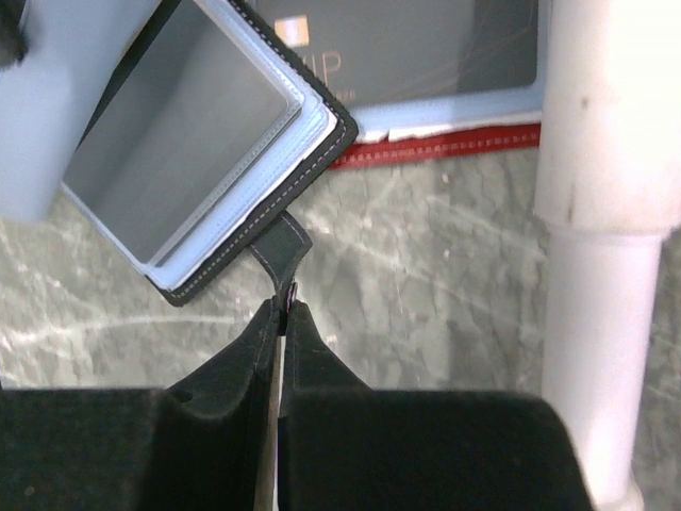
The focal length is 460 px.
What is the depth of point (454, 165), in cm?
16.6
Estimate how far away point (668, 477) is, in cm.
19.6
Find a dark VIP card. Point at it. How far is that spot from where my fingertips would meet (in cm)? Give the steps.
Where the fingertips would meet: pixel (285, 311), depth ~ 14.9 cm
Dark VIP card: pixel (393, 50), depth ~ 14.8 cm
Ahead = object depth - fingertip depth = 14.8 - 14.9 = -0.1 cm
Right of the fingertips ~ 3.5 cm
Down from the fingertips ~ -8.4 cm
Distance = sqrt(ahead**2 + right**2 + down**2) = sqrt((-0.1)**2 + 3.5**2 + (-8.4)**2) = 9.1 cm
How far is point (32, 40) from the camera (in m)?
0.112
